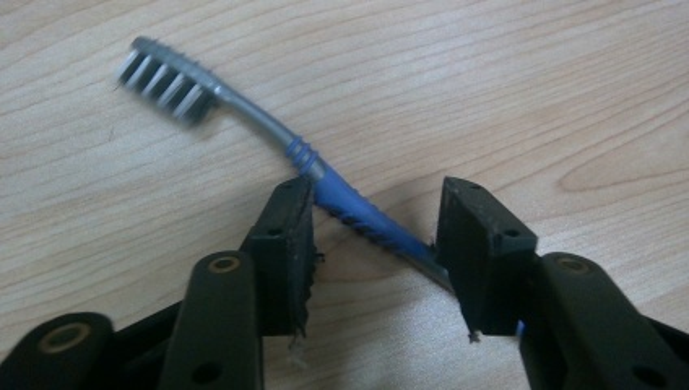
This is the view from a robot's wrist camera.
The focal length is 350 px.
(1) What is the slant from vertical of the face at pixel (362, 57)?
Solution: Around 90°.
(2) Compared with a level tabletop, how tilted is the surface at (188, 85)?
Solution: Around 10°.
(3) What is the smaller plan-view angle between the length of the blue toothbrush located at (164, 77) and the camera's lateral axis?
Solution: Around 32°.
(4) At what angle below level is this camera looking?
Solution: Around 80°.
